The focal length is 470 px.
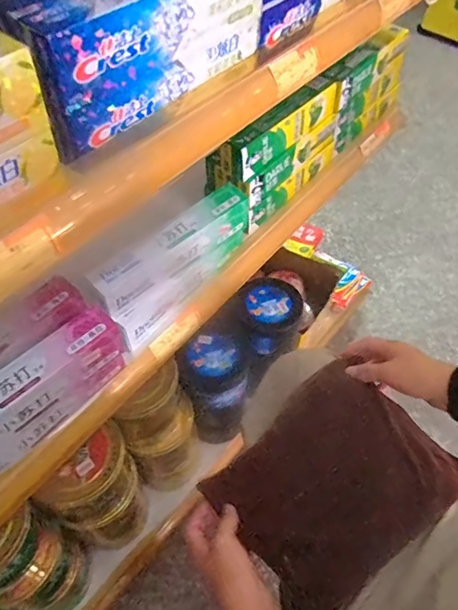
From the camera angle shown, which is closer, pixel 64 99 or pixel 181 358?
pixel 64 99

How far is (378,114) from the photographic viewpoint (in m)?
0.889

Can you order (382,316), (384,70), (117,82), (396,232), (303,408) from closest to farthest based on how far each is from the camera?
(117,82) → (303,408) → (384,70) → (382,316) → (396,232)

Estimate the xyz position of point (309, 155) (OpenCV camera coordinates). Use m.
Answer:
(0.127, -0.237, 0.755)

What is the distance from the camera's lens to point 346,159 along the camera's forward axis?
867 mm

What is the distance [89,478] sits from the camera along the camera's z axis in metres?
0.662

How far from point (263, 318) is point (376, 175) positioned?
1067 millimetres

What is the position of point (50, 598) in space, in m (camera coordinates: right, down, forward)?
(-0.293, 0.482, 0.771)

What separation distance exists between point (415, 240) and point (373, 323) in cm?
40.9

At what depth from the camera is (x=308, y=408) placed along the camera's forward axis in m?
0.548

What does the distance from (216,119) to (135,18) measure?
0.166m

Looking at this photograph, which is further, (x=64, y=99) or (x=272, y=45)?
(x=272, y=45)

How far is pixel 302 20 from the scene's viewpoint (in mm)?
532

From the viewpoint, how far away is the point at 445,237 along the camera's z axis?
159.2cm

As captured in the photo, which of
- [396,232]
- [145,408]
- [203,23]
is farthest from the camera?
[396,232]

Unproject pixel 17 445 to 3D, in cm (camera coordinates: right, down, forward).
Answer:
(-22.3, 14.9, 50.1)

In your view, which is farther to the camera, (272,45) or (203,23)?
(272,45)

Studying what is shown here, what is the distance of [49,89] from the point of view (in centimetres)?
34.4

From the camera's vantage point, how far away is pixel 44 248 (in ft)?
1.214

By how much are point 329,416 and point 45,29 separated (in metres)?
0.448

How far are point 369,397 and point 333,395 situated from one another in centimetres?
4.1

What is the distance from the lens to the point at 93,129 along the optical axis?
0.381 m

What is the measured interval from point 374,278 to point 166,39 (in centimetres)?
120.8
